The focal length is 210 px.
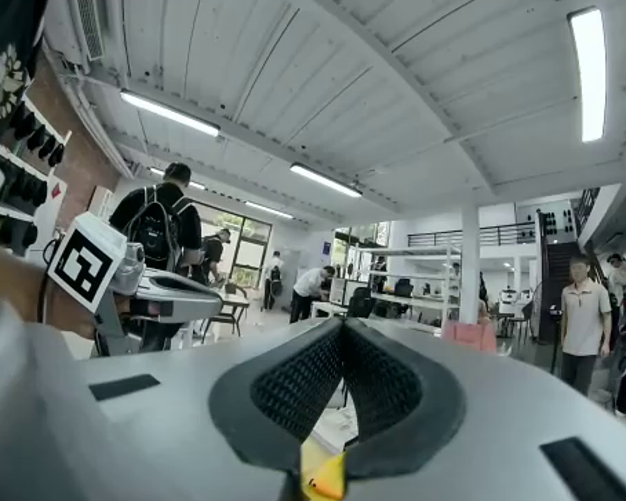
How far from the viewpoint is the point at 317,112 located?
1993 millimetres

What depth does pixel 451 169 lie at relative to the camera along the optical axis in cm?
235.4

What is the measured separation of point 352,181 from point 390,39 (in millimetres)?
2505

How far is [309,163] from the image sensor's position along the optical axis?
9.993ft

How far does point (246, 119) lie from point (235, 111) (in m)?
0.180

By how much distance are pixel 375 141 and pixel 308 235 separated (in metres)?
3.734

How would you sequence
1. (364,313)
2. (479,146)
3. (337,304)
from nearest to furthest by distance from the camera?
(479,146) < (364,313) < (337,304)

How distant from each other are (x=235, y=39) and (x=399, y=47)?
1377 millimetres

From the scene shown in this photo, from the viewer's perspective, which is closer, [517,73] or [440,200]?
[517,73]

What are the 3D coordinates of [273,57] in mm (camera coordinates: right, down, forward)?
(-408, -1648, 1368)

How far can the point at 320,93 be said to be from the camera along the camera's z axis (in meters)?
1.703

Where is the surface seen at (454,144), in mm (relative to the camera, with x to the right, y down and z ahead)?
(1411, -1044, 1627)

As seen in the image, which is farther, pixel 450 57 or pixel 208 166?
pixel 208 166

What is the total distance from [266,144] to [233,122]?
542mm

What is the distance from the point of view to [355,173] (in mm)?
3206

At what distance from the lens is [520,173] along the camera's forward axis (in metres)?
1.907

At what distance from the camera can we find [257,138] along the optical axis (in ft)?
8.538

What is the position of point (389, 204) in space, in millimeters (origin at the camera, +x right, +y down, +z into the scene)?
(1524, -894, 3907)

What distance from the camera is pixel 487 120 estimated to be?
137.3 cm

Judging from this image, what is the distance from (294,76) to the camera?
1.558 m

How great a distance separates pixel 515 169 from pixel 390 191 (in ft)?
6.818

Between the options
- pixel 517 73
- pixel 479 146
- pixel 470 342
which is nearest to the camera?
pixel 517 73

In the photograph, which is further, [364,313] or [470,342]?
[364,313]
